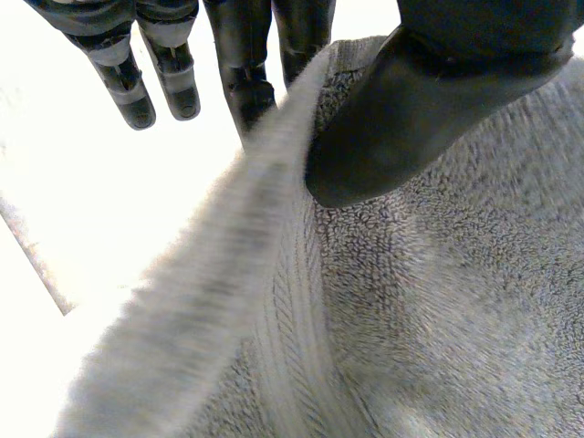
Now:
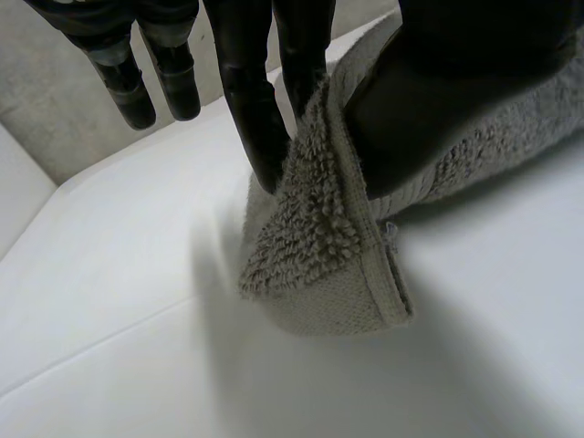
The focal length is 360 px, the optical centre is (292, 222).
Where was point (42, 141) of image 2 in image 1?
[59, 272]
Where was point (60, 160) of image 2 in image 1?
[71, 290]
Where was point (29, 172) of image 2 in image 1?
[39, 304]
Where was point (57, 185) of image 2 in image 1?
[62, 314]
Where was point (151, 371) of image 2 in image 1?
out of view
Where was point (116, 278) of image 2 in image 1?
out of view
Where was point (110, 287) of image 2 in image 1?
out of view
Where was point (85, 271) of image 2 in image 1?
out of view
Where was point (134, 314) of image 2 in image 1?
out of view
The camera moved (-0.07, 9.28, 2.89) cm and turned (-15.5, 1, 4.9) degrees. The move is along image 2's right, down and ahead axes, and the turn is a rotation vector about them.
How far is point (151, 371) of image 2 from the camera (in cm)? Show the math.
In image 1: out of view, so can't triangulate
Estimated depth ~ 19.1 cm
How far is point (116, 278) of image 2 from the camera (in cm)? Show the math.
In image 1: out of view, so can't triangulate
Estimated depth ~ 28.0 cm
